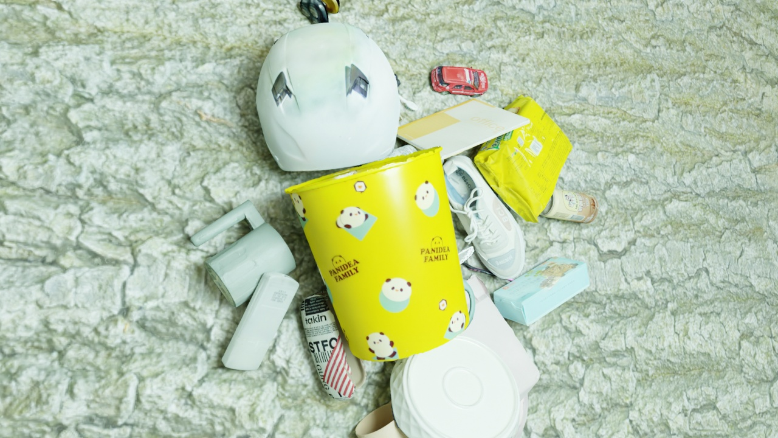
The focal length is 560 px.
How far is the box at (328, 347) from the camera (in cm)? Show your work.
Edge pixels: (304, 299), (353, 396)
Actual span across the line of sight ≈ 16.7 cm
Span in the image = √((353 - 304)² + (396 - 299)²) = 109 px
Distance = focal length × actual span / span in the image = 560 × 16.7 / 109 = 85.8 cm
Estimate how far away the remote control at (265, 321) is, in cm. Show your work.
Edge pixels: (284, 274), (237, 370)
Actual span across the line of sight ≈ 15.2 cm
Span in the image = √((284 - 237)² + (370 - 274)²) = 107 px
Distance = focal length × actual span / span in the image = 560 × 15.2 / 107 = 79.6 cm
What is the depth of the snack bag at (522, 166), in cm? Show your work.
Edge pixels: (550, 116), (499, 196)
Actual span across the line of sight ≈ 17.6 cm
Span in the image = √((550 - 499)² + (196 - 116)²) = 95 px
Distance = focal length × actual span / span in the image = 560 × 17.6 / 95 = 103.7 cm
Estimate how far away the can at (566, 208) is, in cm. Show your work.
Edge pixels: (548, 202), (598, 211)
Actual span across the line of sight ≈ 10.0 cm
Span in the image = √((598 - 548)² + (211 - 202)²) = 51 px
Distance = focal length × actual span / span in the image = 560 × 10.0 / 51 = 109.8 cm
